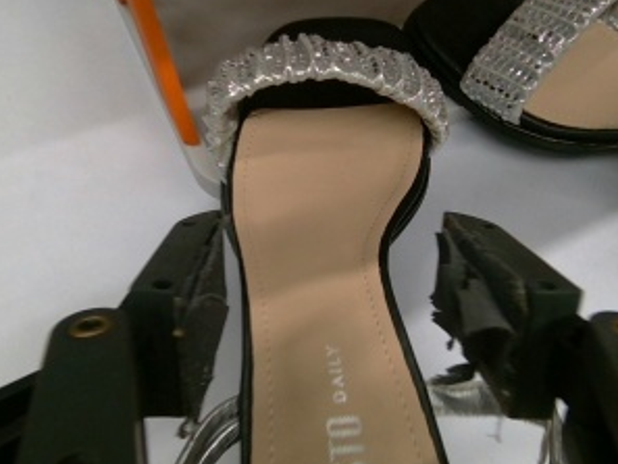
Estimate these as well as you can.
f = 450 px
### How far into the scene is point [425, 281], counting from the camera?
19.1 cm.

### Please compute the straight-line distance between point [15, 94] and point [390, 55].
18.7 cm.

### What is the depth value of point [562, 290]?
7.4 cm.

